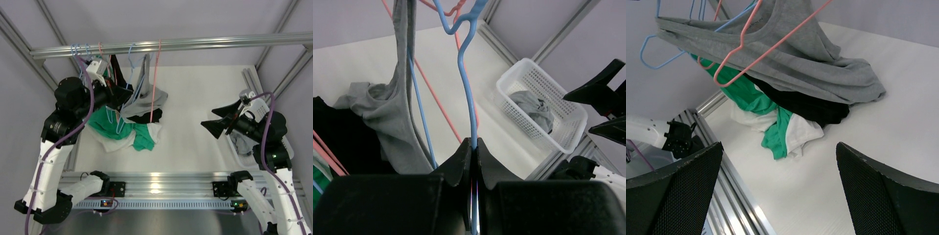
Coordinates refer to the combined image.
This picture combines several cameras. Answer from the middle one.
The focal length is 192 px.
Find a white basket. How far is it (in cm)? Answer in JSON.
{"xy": [540, 110], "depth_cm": 68.9}
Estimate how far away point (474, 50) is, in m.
0.849
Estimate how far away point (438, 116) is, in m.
0.631
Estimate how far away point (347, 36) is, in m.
0.609
